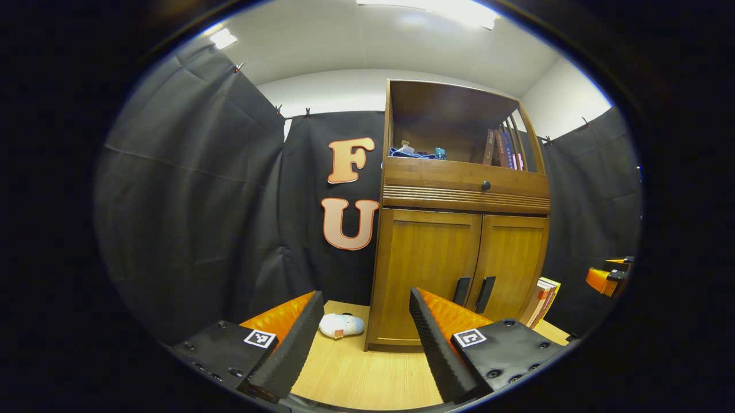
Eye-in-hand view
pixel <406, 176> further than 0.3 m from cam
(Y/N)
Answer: Y
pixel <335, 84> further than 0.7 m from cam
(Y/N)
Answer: Y
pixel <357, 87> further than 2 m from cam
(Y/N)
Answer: N
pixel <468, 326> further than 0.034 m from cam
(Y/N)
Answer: Y
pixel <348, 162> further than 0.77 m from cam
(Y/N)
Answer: Y
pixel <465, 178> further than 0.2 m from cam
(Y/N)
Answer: Y
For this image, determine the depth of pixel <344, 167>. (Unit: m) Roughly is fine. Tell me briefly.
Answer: That's 1.05 m.
